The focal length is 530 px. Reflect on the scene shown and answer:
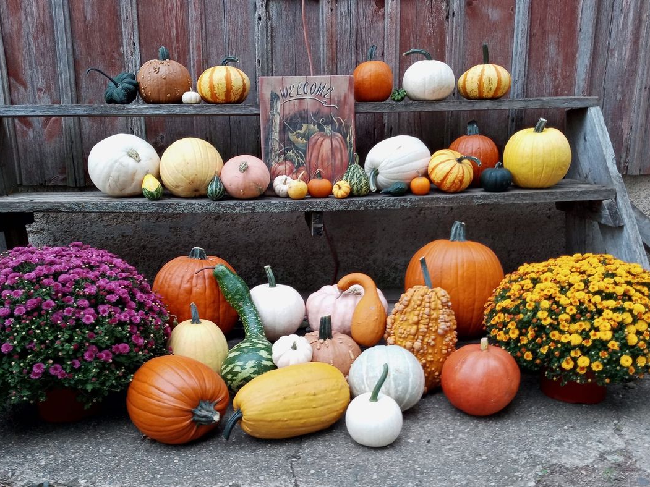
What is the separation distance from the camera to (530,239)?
3718 mm

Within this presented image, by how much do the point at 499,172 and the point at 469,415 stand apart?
136 cm

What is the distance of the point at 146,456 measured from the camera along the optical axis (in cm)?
205

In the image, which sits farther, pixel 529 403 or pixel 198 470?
pixel 529 403

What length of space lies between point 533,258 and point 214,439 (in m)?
2.61

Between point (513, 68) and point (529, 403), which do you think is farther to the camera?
point (513, 68)

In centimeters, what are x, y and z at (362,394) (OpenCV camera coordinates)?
(15, 61, 215)

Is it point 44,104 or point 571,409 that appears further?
point 44,104

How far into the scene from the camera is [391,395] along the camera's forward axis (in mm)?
2229

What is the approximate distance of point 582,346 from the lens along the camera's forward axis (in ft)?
7.30

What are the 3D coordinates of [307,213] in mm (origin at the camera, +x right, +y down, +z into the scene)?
(-103, -171, 3004)

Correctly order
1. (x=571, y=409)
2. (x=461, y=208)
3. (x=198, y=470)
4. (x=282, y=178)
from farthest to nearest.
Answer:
(x=461, y=208) > (x=282, y=178) > (x=571, y=409) > (x=198, y=470)

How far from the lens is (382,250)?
3678 millimetres

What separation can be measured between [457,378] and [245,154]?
1.81m

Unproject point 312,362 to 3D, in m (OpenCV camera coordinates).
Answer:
(-0.06, 0.51, 2.27)

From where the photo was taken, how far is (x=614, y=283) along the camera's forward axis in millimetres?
2342

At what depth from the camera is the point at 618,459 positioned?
2.00 metres

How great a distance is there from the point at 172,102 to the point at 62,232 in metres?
1.25

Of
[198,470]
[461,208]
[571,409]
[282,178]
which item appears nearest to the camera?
[198,470]

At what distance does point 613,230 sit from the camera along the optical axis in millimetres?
3084

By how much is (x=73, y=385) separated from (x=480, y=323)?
6.77 ft

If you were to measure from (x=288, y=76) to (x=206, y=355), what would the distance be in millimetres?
1616

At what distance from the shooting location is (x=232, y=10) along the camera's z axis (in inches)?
126
